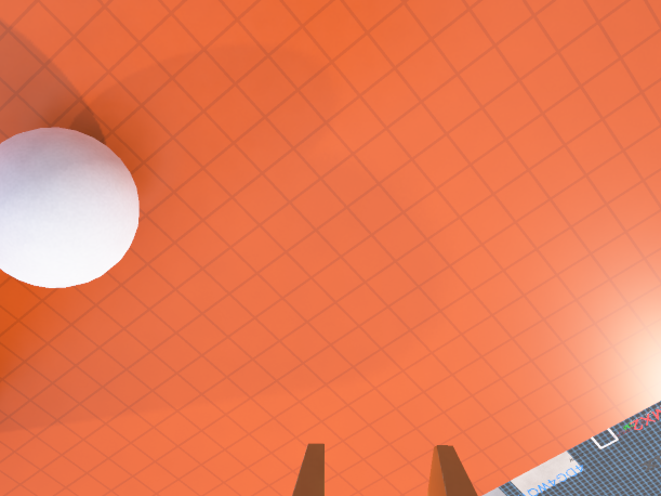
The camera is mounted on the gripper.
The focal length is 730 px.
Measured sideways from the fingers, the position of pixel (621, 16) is 66 mm right.
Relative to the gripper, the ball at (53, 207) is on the left.
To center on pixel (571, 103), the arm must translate right.
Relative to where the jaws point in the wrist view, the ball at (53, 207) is 2 mm up.
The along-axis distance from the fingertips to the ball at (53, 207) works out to 77 mm.
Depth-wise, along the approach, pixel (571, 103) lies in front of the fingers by 113 mm.
